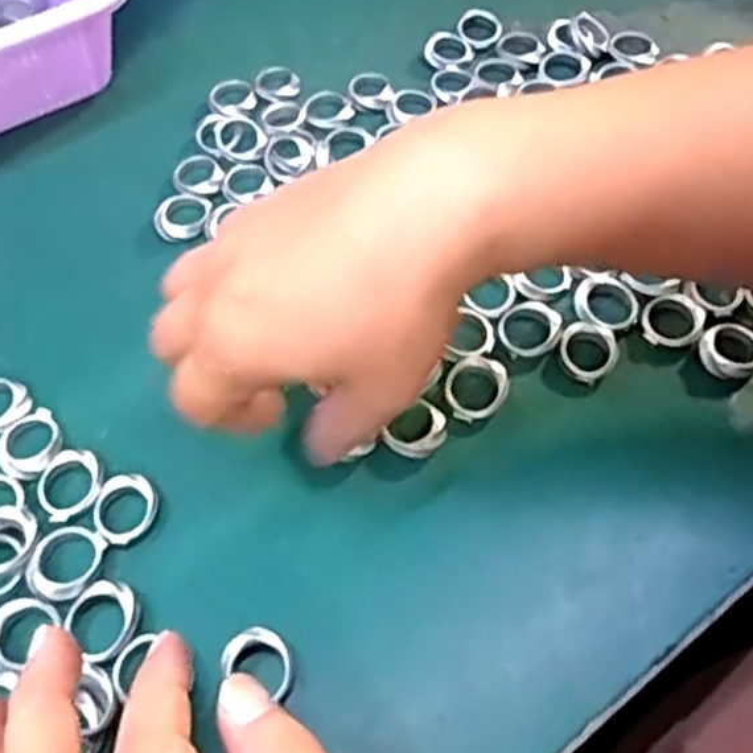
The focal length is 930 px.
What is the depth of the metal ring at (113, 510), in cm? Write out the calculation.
Endpoints: (125, 474), (125, 548)
True span ≈ 2.6 cm
Span in the image = 548 - 474 = 74 px
Distance from the camera = focal length * true span / span in the image = 930 * 2.6 / 74 = 32.7 cm
